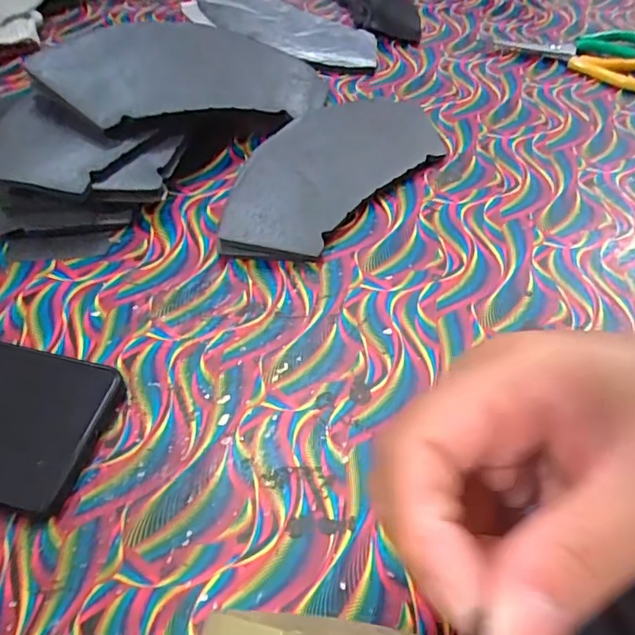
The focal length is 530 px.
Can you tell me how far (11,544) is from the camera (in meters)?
0.228

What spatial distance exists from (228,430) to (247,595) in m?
0.077

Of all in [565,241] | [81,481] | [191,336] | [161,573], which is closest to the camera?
[161,573]

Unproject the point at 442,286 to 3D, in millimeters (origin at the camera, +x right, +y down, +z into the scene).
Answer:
(77, -19, 329)

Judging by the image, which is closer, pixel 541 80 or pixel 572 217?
pixel 572 217

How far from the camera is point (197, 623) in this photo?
210 millimetres

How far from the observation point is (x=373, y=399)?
0.277 meters

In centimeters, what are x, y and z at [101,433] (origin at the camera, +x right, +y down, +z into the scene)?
(-10.7, 5.7, 26.0)

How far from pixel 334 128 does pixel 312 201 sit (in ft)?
0.262

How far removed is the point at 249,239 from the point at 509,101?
0.292 meters

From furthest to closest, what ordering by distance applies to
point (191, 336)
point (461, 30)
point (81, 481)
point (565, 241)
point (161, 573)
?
point (461, 30)
point (565, 241)
point (191, 336)
point (81, 481)
point (161, 573)

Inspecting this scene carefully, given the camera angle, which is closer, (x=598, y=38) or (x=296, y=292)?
(x=296, y=292)

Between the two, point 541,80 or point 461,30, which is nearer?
point 541,80

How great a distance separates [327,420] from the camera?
26.9cm

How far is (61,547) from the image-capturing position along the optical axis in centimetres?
22.8

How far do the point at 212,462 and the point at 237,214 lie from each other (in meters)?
0.161

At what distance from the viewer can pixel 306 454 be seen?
0.842ft

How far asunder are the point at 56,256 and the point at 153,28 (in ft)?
0.595

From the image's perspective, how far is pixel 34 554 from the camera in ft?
0.741

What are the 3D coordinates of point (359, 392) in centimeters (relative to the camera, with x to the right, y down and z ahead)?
(2.2, 4.0, 27.9)

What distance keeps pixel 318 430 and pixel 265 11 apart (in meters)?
0.452

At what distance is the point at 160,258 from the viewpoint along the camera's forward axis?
33.7cm

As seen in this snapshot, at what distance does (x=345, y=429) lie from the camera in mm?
266
